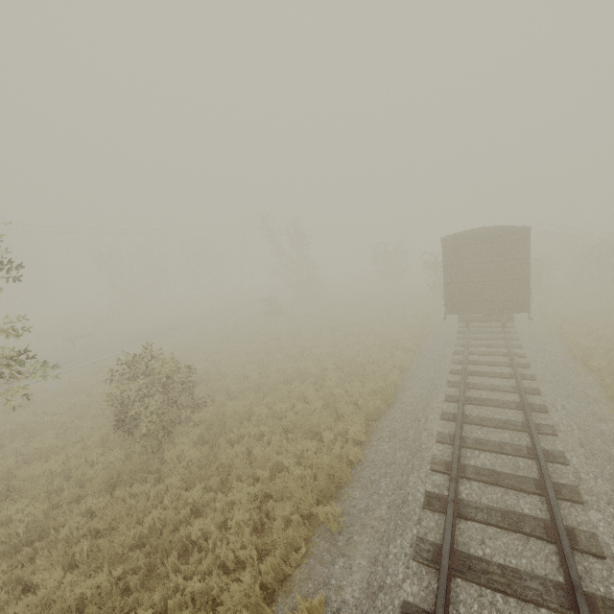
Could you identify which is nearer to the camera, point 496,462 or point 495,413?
point 496,462

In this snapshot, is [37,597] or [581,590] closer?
[581,590]

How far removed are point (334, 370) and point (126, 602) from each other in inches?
397

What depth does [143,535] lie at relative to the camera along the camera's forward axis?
6.42m

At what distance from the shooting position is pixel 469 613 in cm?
400

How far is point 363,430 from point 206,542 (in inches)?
179

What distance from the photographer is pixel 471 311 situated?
14.4 metres

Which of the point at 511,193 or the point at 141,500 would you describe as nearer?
the point at 141,500

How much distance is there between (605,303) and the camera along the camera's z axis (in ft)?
62.6

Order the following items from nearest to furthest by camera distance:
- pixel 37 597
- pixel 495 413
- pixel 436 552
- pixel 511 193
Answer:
pixel 436 552, pixel 37 597, pixel 495 413, pixel 511 193

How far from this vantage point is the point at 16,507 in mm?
7410

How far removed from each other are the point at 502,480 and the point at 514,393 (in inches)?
159

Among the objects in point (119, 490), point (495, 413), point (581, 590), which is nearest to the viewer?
point (581, 590)

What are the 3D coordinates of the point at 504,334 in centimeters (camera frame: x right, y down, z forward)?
(910, 126, 1416)

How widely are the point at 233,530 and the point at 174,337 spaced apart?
2127cm

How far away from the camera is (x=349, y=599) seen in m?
4.47

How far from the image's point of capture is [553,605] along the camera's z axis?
3.92m

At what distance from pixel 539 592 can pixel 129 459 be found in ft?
32.9

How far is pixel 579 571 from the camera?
432 centimetres

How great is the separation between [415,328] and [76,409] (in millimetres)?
17115

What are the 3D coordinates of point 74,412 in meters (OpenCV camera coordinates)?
(-9.83, 4.44, 12.98)
